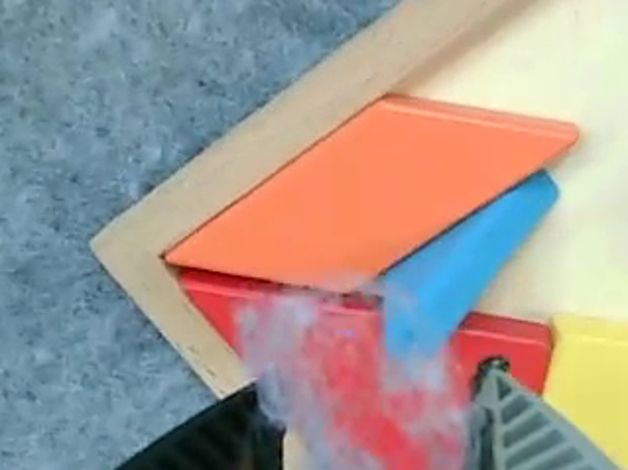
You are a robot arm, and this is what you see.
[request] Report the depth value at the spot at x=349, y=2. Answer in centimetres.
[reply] 15.1 cm
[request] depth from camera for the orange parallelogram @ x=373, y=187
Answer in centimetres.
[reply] 15.1 cm
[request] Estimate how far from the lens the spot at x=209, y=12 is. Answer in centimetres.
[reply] 15.3 cm
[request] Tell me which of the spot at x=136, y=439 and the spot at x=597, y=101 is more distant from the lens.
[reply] The spot at x=136, y=439
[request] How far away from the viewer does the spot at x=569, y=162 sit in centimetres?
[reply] 15.4 cm
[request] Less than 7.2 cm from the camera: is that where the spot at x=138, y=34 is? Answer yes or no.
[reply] No
